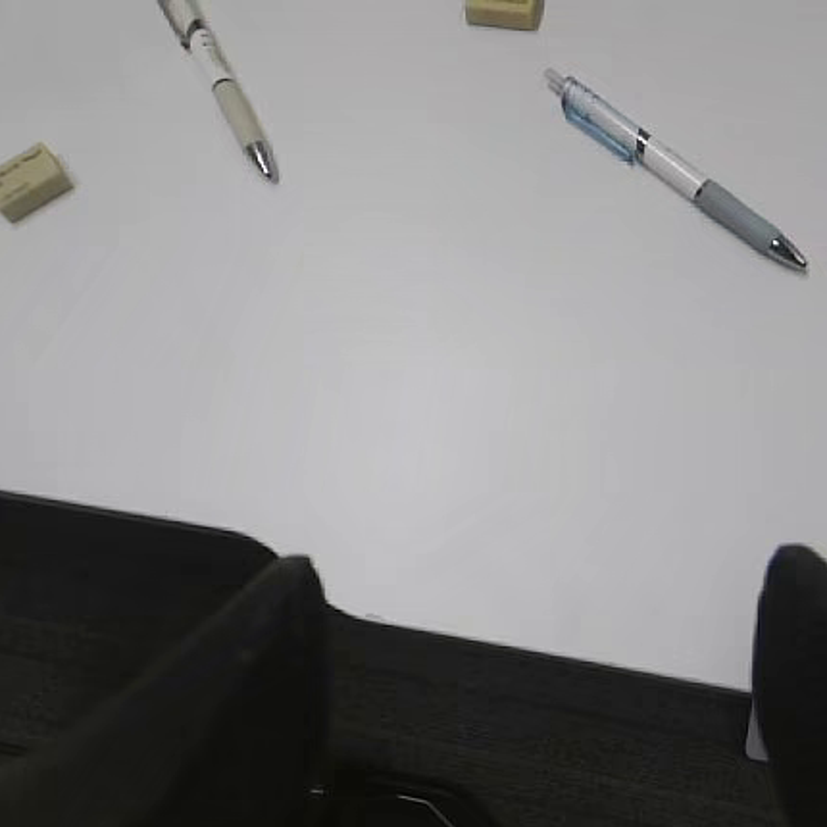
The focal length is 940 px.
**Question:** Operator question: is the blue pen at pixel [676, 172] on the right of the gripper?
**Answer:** Yes.

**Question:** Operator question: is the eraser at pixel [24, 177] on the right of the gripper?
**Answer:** No.

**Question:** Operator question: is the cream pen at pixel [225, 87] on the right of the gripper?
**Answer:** No.

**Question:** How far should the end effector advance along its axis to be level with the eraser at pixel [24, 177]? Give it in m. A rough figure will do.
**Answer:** About 0.33 meters along the axis.

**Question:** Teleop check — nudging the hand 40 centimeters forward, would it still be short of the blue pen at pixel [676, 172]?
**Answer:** No.

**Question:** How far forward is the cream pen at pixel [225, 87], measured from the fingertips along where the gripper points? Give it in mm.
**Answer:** Estimated 358 millimeters.

